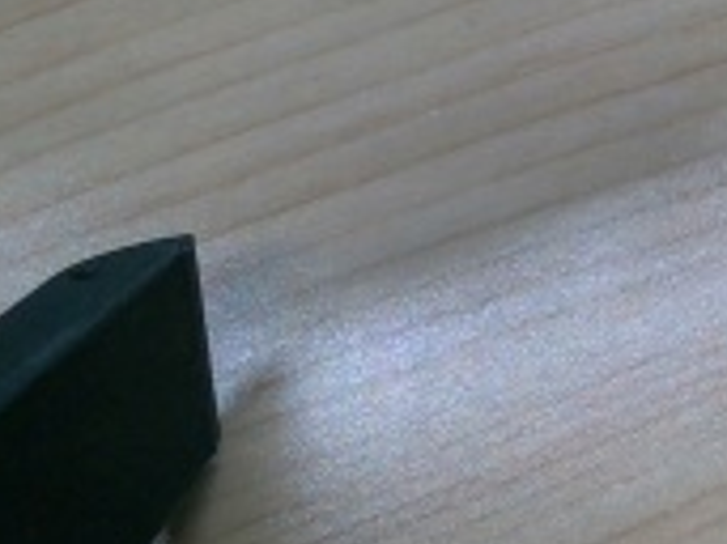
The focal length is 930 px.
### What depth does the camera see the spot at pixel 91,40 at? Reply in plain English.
It's about 0.134 meters away.

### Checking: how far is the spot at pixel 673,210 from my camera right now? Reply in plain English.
Around 0.108 meters.

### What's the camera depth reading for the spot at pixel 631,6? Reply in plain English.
Its depth is about 0.123 meters.

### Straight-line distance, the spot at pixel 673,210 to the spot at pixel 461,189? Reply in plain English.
0.026 meters

